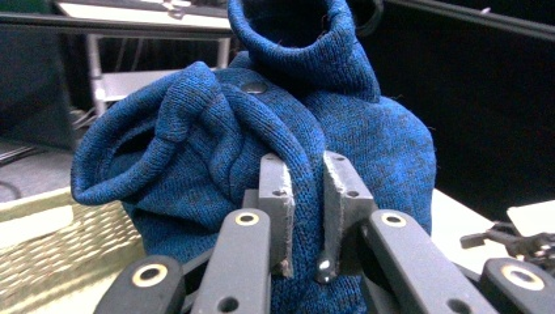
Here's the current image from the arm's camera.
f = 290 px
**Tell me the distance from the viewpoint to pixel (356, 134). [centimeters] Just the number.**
13.4

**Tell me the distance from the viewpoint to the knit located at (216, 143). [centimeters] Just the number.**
11.1

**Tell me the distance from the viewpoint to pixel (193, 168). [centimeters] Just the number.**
11.5

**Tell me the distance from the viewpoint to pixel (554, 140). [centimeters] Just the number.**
73.7

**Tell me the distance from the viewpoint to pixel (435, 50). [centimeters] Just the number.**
83.2

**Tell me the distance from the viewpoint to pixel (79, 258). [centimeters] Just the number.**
32.3

